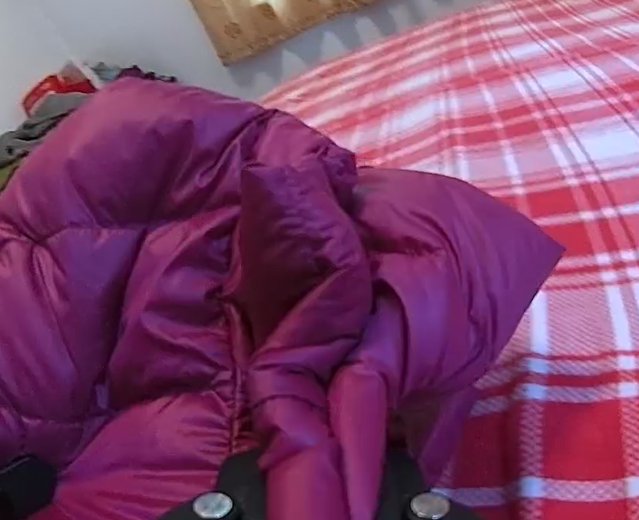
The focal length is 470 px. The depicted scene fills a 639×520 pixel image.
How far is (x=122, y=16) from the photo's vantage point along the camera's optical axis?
210.6cm

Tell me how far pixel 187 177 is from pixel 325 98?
28.18 inches

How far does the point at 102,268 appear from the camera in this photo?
0.151 meters

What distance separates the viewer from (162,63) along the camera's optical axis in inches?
88.00

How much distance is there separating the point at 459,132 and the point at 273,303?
0.354 metres

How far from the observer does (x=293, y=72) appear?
2.142 m

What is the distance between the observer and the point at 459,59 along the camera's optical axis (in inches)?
24.94

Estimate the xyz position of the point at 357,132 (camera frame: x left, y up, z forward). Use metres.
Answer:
(-0.045, 0.153, 0.552)

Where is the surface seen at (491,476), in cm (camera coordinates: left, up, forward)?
(-6.3, -7.8, 15.1)

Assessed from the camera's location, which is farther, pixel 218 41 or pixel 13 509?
pixel 218 41

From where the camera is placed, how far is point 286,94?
3.541 feet

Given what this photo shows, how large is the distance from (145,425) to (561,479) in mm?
140

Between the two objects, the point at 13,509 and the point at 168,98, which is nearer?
the point at 13,509

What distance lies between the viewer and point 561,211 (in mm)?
257

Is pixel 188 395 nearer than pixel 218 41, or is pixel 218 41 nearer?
pixel 188 395

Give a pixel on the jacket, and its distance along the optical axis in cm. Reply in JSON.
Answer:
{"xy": [144, 281], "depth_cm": 14.8}

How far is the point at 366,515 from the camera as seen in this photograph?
0.073 meters

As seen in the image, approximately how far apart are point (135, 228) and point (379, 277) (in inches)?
3.64
